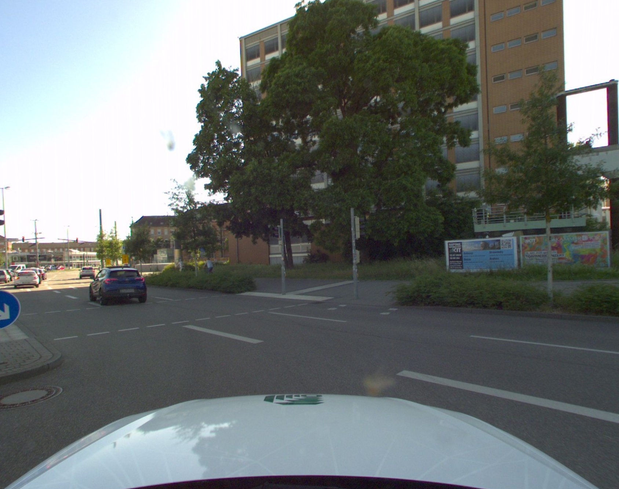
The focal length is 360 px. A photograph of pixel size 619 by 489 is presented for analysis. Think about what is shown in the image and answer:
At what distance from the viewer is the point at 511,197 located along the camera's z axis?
33.6 feet

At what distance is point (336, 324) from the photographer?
868cm

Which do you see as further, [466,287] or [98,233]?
[98,233]

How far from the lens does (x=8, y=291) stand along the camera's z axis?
5.19m

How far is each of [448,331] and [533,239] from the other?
510 inches

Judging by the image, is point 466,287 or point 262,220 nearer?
point 466,287

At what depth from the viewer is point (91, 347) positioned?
21.3 feet

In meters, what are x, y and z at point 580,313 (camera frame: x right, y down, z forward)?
(6.46, 1.64, 8.91)

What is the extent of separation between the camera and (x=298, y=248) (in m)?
41.4

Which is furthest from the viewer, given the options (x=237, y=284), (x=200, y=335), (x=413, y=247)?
(x=413, y=247)

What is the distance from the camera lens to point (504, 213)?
1061 centimetres

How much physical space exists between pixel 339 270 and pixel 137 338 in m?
16.6

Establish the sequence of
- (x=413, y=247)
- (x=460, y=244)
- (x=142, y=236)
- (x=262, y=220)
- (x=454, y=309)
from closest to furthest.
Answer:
(x=454, y=309) < (x=460, y=244) < (x=262, y=220) < (x=413, y=247) < (x=142, y=236)

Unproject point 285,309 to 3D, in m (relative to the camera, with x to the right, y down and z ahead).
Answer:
(-0.87, 2.17, 11.93)

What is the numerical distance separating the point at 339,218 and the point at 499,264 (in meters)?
8.79

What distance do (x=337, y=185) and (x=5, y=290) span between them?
20.1m

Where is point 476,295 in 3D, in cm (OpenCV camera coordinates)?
(471, 145, 1040)

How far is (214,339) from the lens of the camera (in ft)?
23.6

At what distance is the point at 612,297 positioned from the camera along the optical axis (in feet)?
27.9

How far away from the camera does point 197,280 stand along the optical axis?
67.8ft

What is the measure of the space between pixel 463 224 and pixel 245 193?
16.5 metres

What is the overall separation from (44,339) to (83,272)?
46640mm

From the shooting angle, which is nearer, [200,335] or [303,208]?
[200,335]
